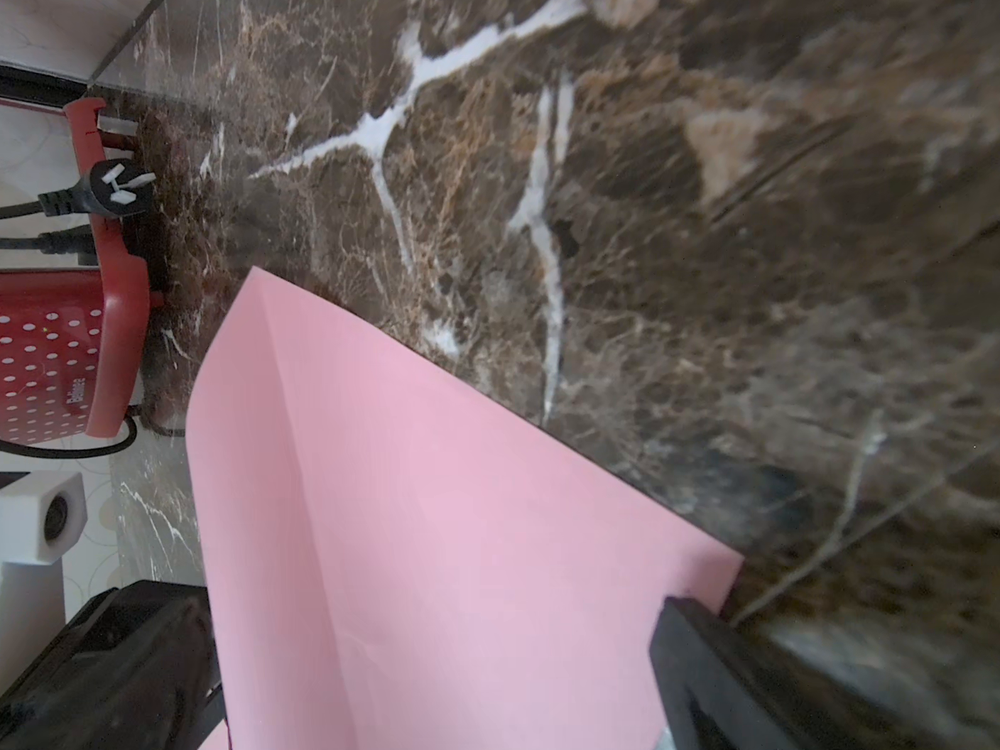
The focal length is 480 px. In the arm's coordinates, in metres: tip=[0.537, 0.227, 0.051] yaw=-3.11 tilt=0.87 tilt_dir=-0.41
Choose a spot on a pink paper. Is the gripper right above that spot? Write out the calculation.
Pink paper: at (442, 576)
Where the gripper would land: (538, 559)
Gap right in the picture ≈ -0.034 m
Gap up in the picture ≈ -0.018 m
Picture right, in the arm's axes = (cos(yaw), sin(yaw)) = (cos(-3.11), sin(-3.11)) = (-1.000, -0.032)
Picture up, in the arm's axes = (-sin(yaw), cos(yaw)) = (0.032, -1.000)
Move = gap right × picture right + gap up × picture up = -0.034 × (-1.000, -0.032) + (-0.018) × (0.032, -1.000) = (0.033, 0.019) m
New position = tip + move = (0.537, 0.227) + (0.033, 0.019) = (0.570, 0.246) m
Distance to move = √(0.033² + 0.019²) = 0.038 m
Lined up (within 0.02 m)? 0.038 ≥ 0.02, so no
